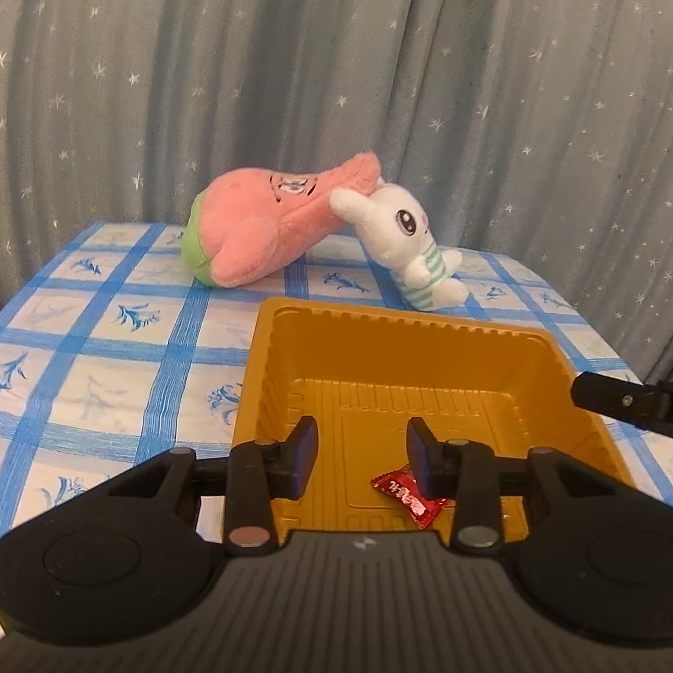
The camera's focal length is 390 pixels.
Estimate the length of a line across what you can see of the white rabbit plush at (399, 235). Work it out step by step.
Real span ≈ 15.7 cm
Edge pixels: (367, 196), (457, 305)
Span in pixels = sqrt((457 - 367)^2 + (305 - 196)^2) = 141 px
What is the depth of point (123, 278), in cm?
40.9
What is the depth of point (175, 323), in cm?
36.3
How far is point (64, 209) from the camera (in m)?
0.53
